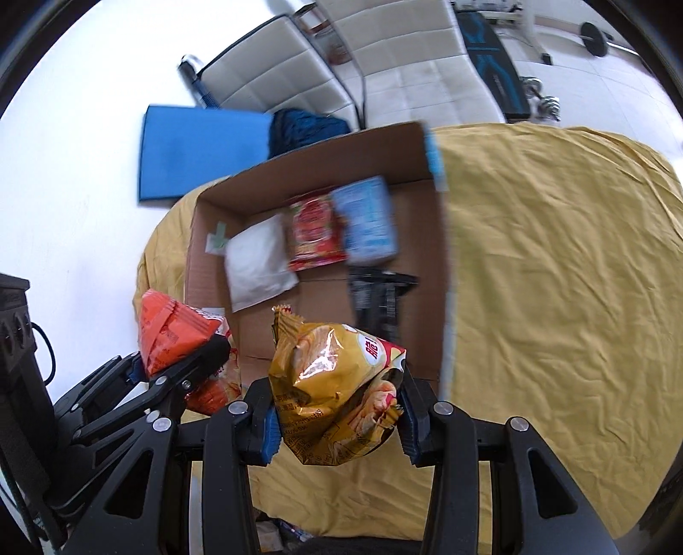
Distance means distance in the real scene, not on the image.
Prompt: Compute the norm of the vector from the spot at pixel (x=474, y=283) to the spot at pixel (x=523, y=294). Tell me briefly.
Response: roughly 6.2 cm

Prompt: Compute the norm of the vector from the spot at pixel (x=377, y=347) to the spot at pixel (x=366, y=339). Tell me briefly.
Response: roughly 0.5 cm

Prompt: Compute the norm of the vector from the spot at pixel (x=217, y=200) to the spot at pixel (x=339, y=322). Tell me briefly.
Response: roughly 25.5 cm

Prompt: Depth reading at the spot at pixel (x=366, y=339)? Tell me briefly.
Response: I'd say 9.4 cm.

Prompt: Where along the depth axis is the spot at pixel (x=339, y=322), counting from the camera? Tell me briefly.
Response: 33.4 cm.

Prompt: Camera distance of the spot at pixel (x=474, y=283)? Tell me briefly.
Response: It's about 26.6 cm away.

